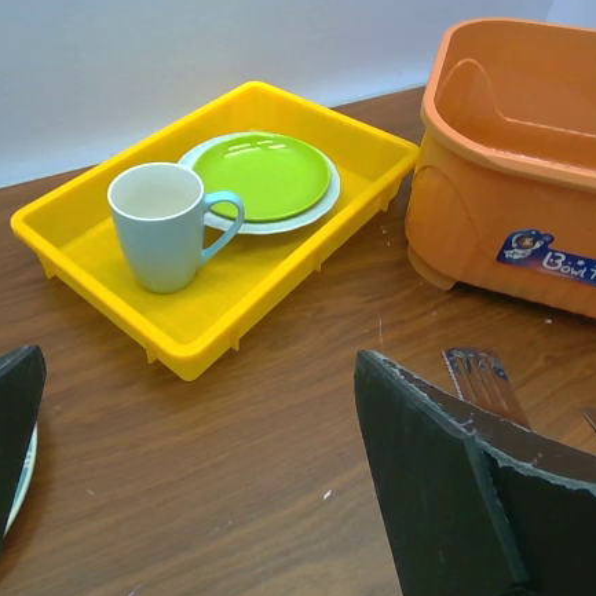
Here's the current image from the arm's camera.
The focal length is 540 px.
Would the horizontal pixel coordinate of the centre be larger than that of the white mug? yes
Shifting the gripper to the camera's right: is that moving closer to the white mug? no
